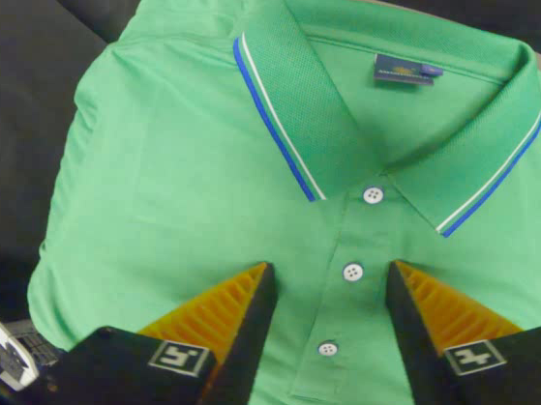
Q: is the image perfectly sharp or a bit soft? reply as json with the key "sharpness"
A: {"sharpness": "a bit soft"}
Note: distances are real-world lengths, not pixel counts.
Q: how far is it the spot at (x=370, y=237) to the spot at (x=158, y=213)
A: 10.4 centimeters
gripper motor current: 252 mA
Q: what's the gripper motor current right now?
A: the gripper motor current is 252 mA.
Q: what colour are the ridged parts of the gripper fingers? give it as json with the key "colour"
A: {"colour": "orange-yellow"}
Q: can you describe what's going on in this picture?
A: a polo shirt is laid out on a dark surface with its collar and buttons facing up. two gripper fingers reach in from the bottom of the view and seem to be pressing on or pinching the fabric on either side of the buttons.
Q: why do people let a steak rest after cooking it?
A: resting helps the meat hold onto its juices when you cut it.
